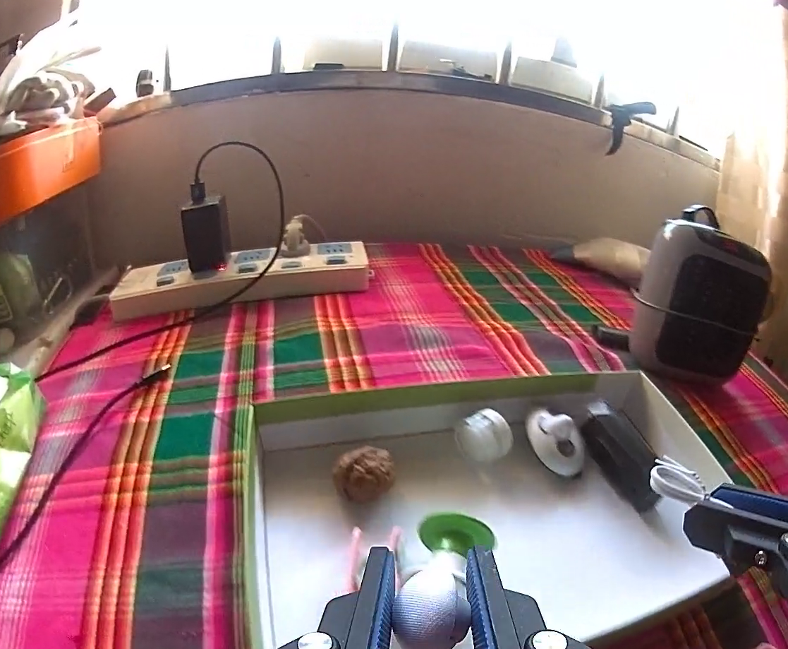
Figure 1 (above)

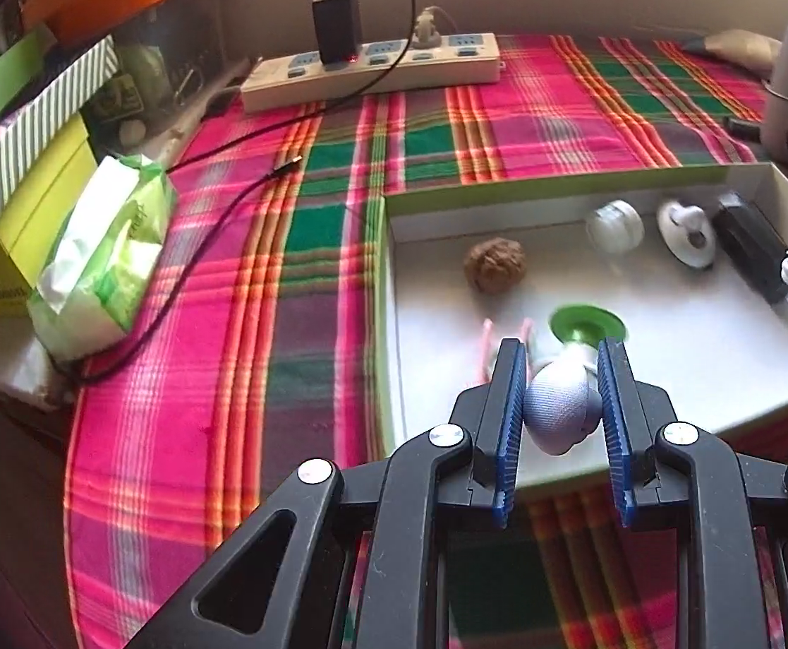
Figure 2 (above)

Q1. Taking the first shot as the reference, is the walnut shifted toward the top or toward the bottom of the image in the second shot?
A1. Toward the top

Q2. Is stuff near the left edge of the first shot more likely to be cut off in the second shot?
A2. No

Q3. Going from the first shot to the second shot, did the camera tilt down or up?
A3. Down

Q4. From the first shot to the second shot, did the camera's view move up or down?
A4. Down

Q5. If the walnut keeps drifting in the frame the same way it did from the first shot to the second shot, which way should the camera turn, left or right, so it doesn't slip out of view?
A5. Right

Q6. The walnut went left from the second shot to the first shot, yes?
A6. Yes

